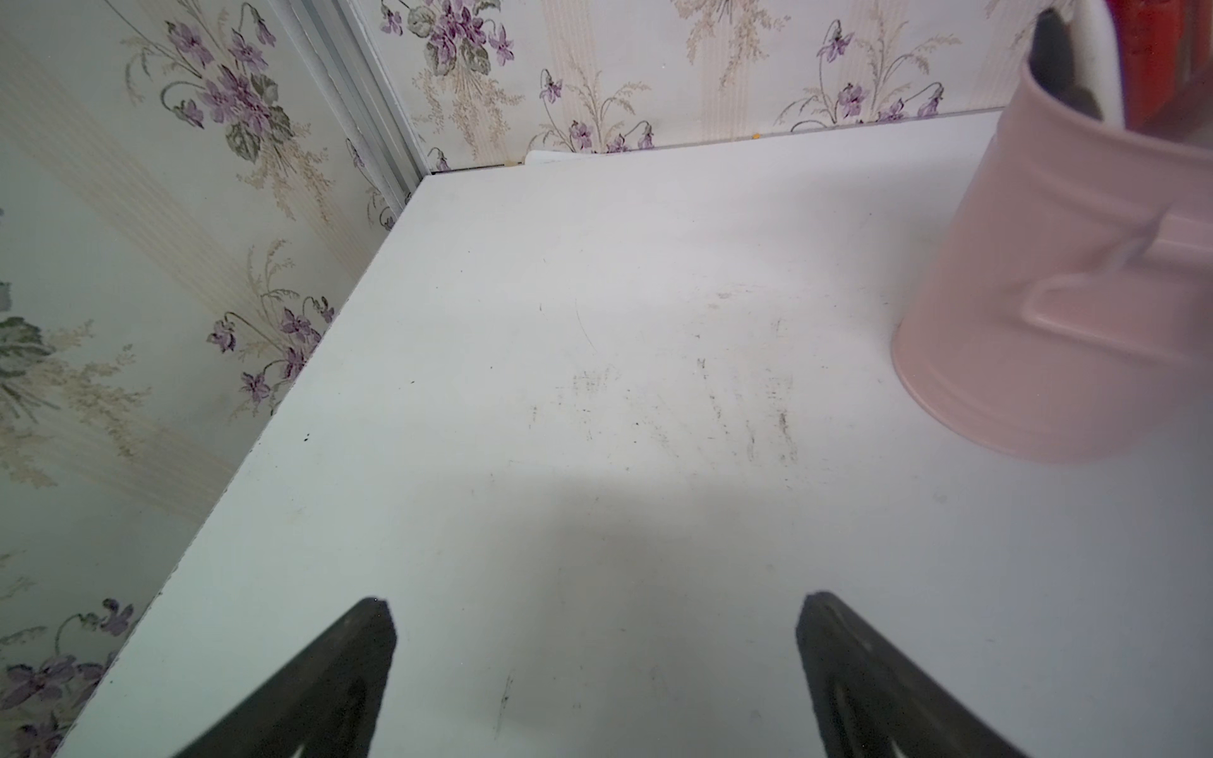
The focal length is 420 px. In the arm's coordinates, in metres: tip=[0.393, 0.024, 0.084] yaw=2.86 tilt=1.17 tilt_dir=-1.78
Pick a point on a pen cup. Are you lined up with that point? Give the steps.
Pen cup: pixel (1055, 338)
Where the gripper would land if it went straight down: (636, 666)
Offset right in the picture ~ 0.137 m
Offset up in the picture ~ 0.066 m
Picture right, in the arm's axes = (cos(yaw), sin(yaw)) = (cos(2.86), sin(2.86)) = (-0.961, 0.278)
Picture up, in the arm's axes = (-sin(yaw), cos(yaw)) = (-0.278, -0.961)
Move = offset right * picture right + offset up * picture up = 0.137 * (-0.961, 0.278) + 0.066 * (-0.278, -0.961) = (-0.150, -0.025) m
Goal = tip + move = (0.393, 0.024) + (-0.150, -0.025) = (0.243, -0.001) m
Distance to move = sqrt((-0.150)**2 + (-0.025)**2) = 0.152 m
Lined up (within 0.02 m)? 0.152 >= 0.02, so no
